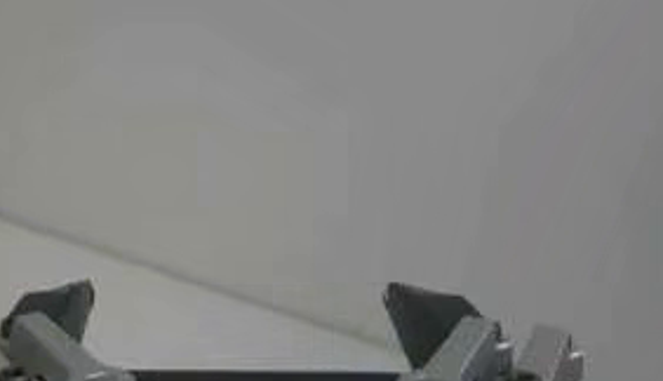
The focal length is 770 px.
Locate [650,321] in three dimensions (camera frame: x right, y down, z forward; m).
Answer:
(0.210, 0.085, 0.569)

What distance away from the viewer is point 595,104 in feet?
1.776

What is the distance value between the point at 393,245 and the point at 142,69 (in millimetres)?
236

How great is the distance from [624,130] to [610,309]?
0.405ft

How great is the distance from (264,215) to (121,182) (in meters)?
0.124

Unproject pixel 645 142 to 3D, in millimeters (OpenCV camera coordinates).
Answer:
(202, -34, 542)

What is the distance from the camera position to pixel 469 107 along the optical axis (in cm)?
55.6

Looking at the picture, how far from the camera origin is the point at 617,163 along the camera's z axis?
548 mm

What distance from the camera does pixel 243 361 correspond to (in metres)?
0.536

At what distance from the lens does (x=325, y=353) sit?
0.576 meters

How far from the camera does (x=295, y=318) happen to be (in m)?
0.613

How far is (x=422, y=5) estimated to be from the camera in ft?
1.793

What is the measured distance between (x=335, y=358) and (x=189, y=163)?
0.183 m

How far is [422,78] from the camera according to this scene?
0.558 metres

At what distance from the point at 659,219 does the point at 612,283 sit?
0.053 metres

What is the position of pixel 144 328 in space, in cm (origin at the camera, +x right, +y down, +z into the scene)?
(-13.3, 9.7, 54.0)

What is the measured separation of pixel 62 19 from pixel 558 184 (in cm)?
39.7

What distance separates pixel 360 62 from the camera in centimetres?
56.3
